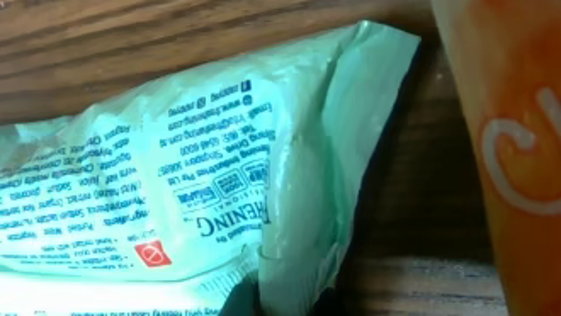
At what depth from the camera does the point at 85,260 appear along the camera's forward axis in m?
0.12

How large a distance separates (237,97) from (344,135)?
0.02 m

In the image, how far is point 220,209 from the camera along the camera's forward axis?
0.10 metres

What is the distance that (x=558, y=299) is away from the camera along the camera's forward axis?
0.07 m

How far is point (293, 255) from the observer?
0.09m

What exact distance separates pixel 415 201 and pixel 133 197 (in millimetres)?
53

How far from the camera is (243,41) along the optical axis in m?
0.11

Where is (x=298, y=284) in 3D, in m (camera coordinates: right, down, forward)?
(0.003, 0.020, 0.088)

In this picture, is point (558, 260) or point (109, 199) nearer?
point (558, 260)

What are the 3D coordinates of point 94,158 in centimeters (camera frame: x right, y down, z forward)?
(-3.6, 0.0, 10.9)

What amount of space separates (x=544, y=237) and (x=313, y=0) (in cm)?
5.5

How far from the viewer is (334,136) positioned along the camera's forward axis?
3.52 inches

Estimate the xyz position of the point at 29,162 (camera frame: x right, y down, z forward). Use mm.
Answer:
(-53, 1, 119)

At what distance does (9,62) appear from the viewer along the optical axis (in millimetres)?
142

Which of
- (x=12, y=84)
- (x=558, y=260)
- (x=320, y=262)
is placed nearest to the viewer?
(x=558, y=260)

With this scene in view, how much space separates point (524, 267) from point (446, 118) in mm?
33

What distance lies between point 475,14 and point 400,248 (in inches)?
2.30

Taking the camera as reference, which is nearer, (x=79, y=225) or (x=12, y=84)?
(x=79, y=225)

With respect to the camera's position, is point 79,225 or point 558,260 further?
point 79,225

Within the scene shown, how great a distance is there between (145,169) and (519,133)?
0.07 m

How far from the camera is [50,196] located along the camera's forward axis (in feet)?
0.37

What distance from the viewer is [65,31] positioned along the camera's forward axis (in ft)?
0.42

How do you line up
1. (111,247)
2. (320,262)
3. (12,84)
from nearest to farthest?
1. (320,262)
2. (111,247)
3. (12,84)
